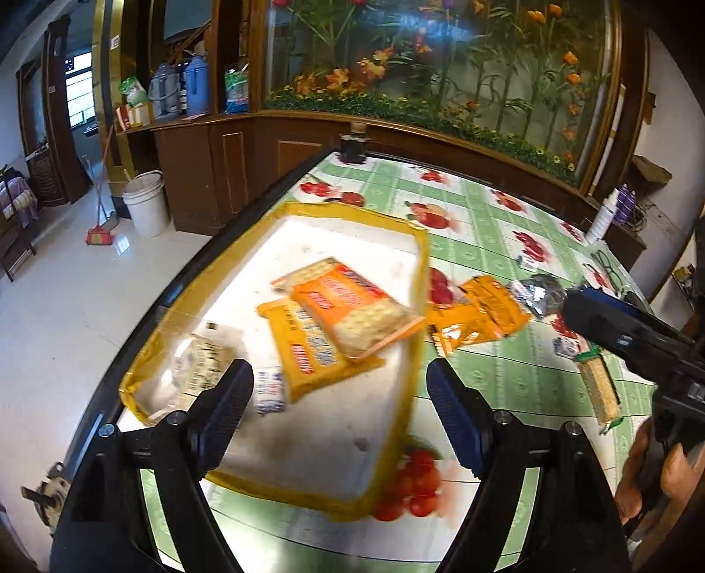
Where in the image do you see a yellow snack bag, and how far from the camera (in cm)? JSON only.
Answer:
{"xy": [304, 353], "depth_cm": 20.1}

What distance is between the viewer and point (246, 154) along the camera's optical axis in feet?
4.123

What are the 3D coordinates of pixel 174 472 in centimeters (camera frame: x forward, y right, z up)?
(4.7, -4.1, -4.6)

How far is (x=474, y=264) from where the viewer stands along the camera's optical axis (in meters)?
0.335

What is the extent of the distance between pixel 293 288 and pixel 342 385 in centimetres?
8.9

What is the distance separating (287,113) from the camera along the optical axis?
1.083m

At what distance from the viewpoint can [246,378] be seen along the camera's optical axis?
0.336ft

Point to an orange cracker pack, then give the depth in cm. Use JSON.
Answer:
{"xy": [353, 309], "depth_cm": 19.9}

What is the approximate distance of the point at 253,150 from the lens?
1.256m

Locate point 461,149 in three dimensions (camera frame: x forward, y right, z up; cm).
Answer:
(103.5, 55.8, 64.0)

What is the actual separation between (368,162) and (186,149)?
114.5 cm

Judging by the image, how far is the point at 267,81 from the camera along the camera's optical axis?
41.00 inches

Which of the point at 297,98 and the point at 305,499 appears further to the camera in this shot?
the point at 297,98

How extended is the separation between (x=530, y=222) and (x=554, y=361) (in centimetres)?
37.5

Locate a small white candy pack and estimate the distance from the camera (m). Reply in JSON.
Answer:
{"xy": [270, 392], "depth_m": 0.180}

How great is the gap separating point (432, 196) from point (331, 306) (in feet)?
1.227

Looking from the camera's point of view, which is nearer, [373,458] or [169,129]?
[373,458]

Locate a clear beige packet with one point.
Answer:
[203, 359]

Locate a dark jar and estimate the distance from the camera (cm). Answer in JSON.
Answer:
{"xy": [353, 146], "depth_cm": 52.8}

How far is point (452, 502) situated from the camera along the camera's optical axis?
0.456 ft

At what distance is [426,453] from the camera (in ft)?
0.554

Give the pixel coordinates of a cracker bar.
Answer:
(599, 388)

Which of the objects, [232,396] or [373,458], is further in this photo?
[373,458]
